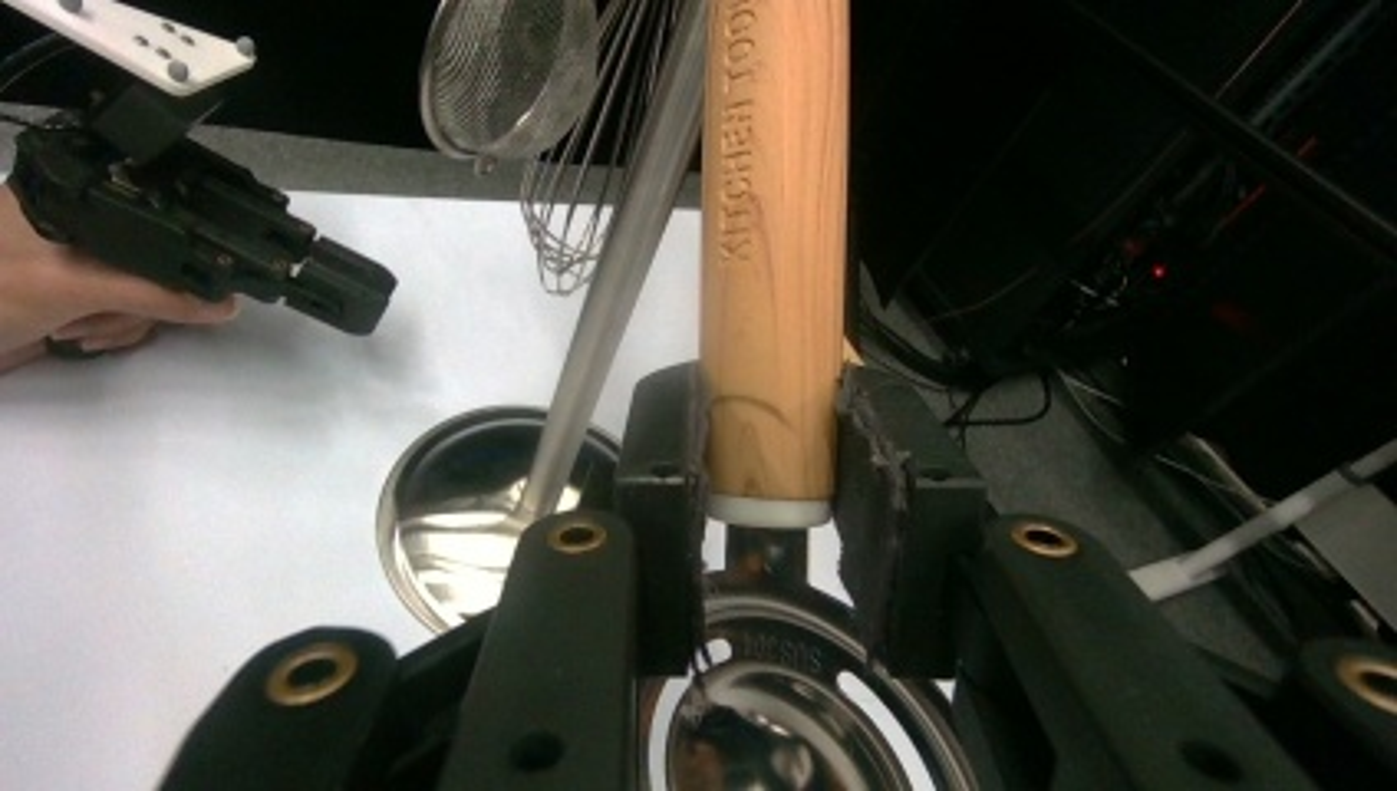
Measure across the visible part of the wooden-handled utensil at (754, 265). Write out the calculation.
Physical size ≈ 2.0 cm
Opposite edges: (703, 265), (845, 265)
Size in the image = 845 − 703 = 142 px
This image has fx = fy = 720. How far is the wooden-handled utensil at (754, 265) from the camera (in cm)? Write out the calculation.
Depth = focal length × physical size / size in the image = 720 × 2.0 / 142 = 10.1 cm
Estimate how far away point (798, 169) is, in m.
0.10
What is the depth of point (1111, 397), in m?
1.92
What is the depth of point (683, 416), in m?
0.09
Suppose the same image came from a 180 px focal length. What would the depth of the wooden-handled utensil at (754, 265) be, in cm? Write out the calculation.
Depth = focal length × physical size / size in the image = 180 × 2.0 / 142 = 2.5 cm
